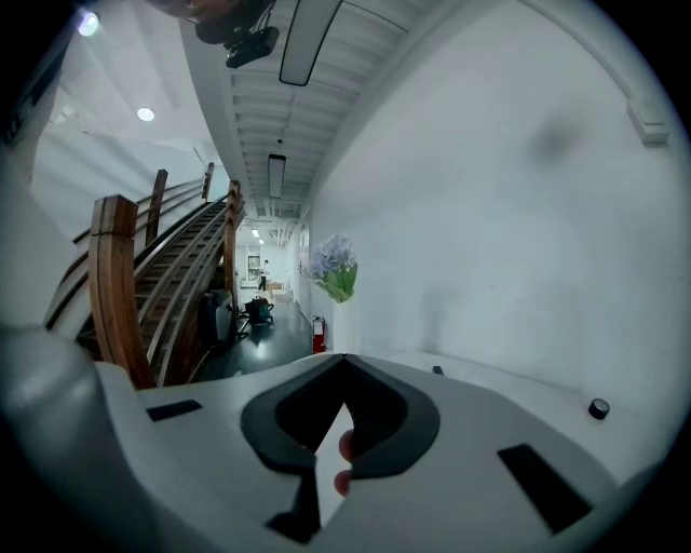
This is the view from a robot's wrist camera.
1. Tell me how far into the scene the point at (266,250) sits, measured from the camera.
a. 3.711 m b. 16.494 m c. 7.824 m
a. 3.711 m
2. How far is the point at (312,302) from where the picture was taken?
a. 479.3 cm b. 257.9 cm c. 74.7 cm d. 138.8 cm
b. 257.9 cm
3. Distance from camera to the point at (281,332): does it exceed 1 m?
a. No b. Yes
b. Yes
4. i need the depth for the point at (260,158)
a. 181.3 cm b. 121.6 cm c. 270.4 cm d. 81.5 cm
a. 181.3 cm
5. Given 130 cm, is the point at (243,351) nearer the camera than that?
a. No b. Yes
a. No
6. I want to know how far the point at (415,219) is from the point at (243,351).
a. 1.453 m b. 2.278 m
b. 2.278 m
